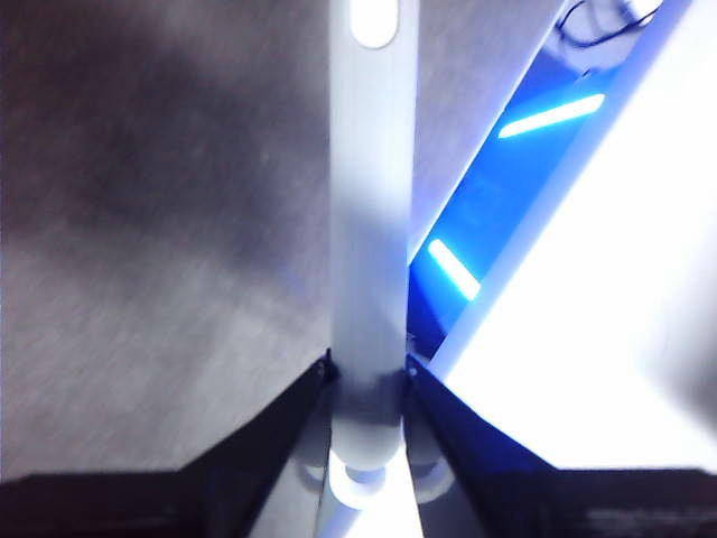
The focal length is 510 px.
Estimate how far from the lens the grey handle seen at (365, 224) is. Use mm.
105 mm
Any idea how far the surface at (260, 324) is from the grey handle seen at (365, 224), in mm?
106 mm
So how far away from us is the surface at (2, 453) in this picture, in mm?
197 mm
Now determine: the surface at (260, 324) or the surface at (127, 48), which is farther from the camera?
the surface at (260, 324)
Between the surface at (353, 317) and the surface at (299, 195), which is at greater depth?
the surface at (299, 195)
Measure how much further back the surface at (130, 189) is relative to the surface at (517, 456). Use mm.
98 mm
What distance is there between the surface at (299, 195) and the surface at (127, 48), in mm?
74 mm
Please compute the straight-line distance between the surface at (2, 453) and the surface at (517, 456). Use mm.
206 mm
